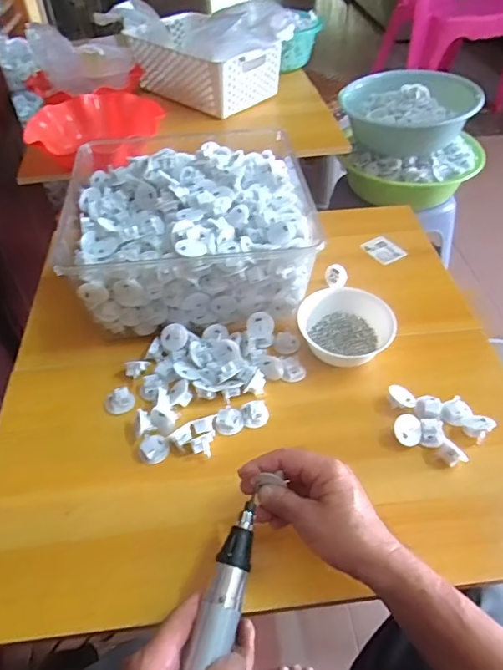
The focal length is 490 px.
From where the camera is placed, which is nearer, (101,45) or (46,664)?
(46,664)

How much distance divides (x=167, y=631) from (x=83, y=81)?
92.4 cm

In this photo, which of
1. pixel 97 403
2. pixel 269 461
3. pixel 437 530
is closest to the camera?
pixel 269 461

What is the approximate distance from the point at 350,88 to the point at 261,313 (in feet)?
2.303

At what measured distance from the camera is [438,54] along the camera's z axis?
1.730 m

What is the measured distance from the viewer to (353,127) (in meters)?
1.106

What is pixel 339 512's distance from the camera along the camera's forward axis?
39.2 cm

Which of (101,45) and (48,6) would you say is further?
(48,6)

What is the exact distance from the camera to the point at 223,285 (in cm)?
56.6

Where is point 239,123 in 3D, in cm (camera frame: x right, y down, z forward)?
(-2.3, -40.0, 92.6)

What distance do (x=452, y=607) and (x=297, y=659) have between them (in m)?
0.581

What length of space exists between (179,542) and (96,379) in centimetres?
22.2

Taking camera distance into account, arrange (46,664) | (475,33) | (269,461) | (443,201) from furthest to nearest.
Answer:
(475,33), (443,201), (46,664), (269,461)

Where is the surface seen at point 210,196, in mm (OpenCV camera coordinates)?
(-50, -172, 609)

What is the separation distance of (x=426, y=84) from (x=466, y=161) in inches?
7.15

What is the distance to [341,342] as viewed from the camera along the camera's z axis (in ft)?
2.012

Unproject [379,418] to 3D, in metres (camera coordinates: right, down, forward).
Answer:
(0.141, 0.092, 0.540)

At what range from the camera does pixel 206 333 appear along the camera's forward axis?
1.989 ft

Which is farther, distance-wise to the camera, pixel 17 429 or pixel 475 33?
pixel 475 33

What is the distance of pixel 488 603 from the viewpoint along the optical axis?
1.480 ft

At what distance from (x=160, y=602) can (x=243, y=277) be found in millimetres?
336

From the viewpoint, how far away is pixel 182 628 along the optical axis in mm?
374

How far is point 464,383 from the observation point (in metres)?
0.580
